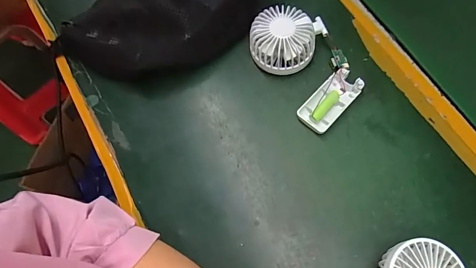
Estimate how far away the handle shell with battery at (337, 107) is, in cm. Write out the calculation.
Edge pixels: (359, 77), (311, 129)
Real size ≈ 9.3 cm
Apparent size = sqrt((359 - 311)^2 + (129 - 77)^2) = 71 px
Focal length ≈ 310 px
Distance from the camera = focal length * real size / apparent size = 310 * 9.3 / 71 = 40.6 cm
